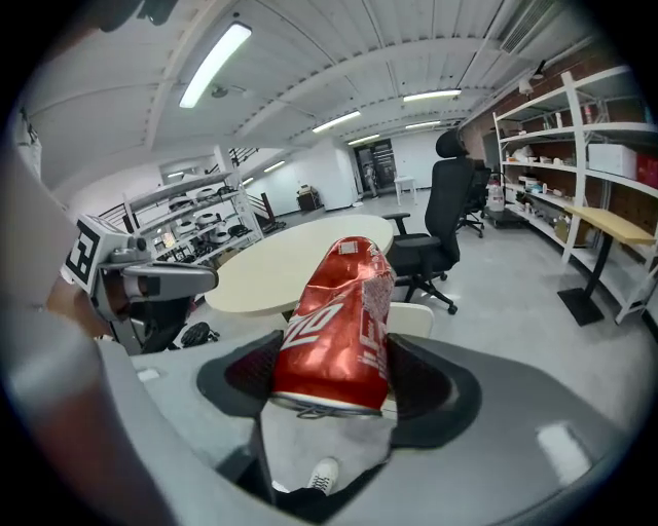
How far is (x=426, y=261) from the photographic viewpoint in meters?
0.727

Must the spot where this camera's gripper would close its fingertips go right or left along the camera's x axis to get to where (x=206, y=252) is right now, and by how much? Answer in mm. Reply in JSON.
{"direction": "left", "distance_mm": 1951}

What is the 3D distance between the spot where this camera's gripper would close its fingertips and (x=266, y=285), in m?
0.398

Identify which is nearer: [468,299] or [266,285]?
[266,285]

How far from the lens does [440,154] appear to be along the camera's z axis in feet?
2.472

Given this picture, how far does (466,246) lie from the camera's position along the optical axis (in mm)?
1494

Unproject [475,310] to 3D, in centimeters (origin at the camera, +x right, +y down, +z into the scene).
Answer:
(97.0, 35.1, 82.8)

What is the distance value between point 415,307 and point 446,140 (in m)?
0.929

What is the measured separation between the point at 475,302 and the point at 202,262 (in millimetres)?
3250

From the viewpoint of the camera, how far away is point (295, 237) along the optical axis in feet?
2.846

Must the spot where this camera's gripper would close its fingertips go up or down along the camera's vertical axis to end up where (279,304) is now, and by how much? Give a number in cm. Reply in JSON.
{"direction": "down", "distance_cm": 5.2}

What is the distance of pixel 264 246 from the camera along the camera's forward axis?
0.893 metres

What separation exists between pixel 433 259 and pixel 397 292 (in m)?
0.516

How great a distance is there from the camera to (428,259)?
2.363 feet

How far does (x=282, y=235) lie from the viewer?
1010mm

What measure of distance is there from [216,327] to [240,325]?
1.228 feet

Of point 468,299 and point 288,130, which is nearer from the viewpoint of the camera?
point 468,299

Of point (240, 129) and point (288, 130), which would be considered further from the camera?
point (288, 130)

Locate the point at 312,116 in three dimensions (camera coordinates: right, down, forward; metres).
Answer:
(-0.523, -3.263, 2.763)

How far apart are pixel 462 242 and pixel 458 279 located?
76.9 cm

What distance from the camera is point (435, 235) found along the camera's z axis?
93.5 centimetres

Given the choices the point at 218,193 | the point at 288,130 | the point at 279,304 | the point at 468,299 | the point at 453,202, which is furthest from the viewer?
the point at 288,130

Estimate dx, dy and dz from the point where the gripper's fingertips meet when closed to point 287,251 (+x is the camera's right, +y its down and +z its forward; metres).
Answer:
(-0.211, -0.094, 0.584)

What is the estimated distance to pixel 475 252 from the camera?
1.348 meters

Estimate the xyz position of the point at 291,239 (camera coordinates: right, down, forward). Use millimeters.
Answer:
(-245, -114, 851)

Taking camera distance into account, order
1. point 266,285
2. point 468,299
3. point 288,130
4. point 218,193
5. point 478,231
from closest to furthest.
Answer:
point 266,285 < point 468,299 < point 478,231 < point 218,193 < point 288,130

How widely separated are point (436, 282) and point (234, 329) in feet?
6.515
